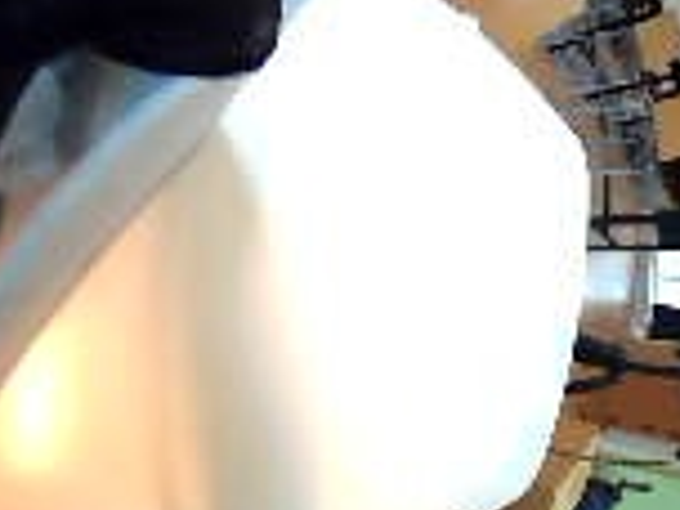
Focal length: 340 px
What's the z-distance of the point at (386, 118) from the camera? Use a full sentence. The range from the camera to the point at (386, 118) is 33.0cm.
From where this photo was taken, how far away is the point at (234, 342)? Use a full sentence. The distance from the camera to the point at (234, 342) is 24.8cm.
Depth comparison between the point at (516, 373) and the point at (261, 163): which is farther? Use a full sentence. Given the point at (516, 373) and the point at (261, 163), the farther one from the lens is the point at (516, 373).
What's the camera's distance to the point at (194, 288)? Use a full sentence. The camera depth at the point at (194, 288) is 23.4cm.
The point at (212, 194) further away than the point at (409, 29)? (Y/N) N
